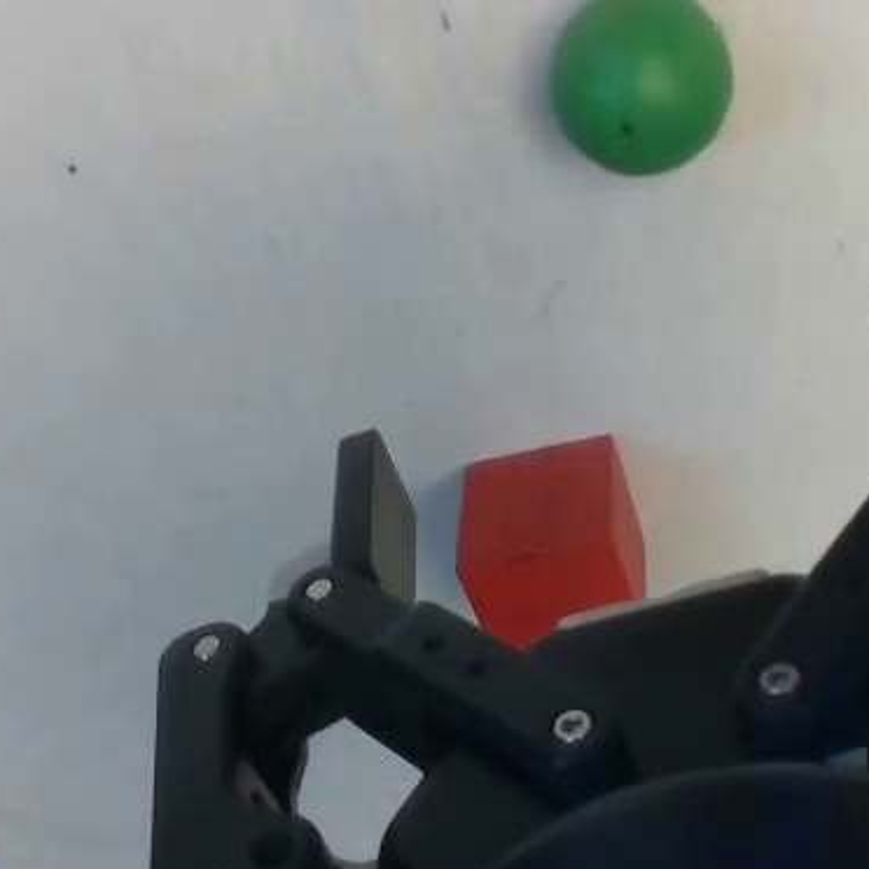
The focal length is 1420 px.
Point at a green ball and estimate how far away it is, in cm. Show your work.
Position in the image: (638, 82)
Endpoints: (550, 88), (732, 88)
Span in the image = 732 - 550 = 182 px
True span ≈ 4.3 cm
Distance from the camera = focal length × true span / span in the image = 1420 × 4.3 / 182 = 33.5 cm
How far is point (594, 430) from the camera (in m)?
0.445
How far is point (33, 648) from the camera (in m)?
0.532
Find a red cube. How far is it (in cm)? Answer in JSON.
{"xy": [550, 538], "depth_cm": 41.7}
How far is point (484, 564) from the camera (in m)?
0.420
